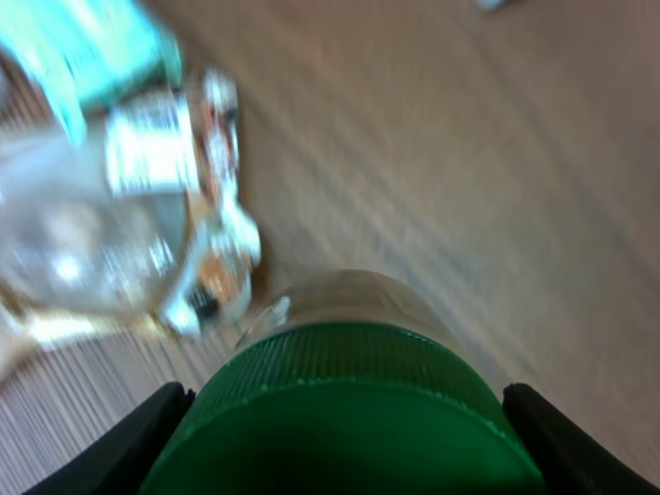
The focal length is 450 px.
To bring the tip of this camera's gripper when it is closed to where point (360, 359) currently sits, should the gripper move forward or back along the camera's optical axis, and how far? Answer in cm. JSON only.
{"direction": "back", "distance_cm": 2.6}

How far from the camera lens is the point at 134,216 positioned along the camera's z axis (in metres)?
0.21

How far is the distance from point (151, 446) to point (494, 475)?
0.202 feet

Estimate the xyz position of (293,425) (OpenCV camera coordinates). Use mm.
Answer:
(-5, 26, 65)

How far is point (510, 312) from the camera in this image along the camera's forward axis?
0.25 meters

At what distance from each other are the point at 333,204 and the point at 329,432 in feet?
0.65

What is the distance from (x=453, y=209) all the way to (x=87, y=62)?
207mm

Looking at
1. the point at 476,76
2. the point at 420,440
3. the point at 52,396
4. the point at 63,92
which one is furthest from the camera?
the point at 476,76

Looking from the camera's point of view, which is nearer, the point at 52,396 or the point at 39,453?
the point at 39,453

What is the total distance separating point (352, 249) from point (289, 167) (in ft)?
0.20

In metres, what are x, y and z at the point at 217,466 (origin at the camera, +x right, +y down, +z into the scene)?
(-0.016, 0.032, 0.066)

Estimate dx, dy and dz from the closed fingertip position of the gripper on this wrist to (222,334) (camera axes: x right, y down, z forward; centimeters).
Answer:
(-6.4, 1.3, 15.2)

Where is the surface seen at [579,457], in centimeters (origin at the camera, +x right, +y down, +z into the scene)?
(4.2, 3.6, 7.3)

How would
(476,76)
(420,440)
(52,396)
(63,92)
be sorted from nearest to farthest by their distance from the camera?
(420,440), (63,92), (52,396), (476,76)

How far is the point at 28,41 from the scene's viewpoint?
0.776ft

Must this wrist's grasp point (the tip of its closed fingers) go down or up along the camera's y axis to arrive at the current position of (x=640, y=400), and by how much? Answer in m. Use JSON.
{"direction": "down", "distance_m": 0.054}

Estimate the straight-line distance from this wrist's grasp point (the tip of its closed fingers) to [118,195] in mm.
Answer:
169

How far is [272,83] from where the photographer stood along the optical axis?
262 mm

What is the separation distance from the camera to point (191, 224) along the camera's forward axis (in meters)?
0.22

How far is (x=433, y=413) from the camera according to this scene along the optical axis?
64mm

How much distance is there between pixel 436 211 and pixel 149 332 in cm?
16.4

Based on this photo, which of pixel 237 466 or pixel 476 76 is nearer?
pixel 237 466

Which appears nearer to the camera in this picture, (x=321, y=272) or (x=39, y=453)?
(x=39, y=453)

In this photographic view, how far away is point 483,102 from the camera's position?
263mm

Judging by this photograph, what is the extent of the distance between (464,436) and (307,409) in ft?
0.08

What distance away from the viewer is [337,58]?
0.26 m

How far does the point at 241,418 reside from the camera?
0.07 metres
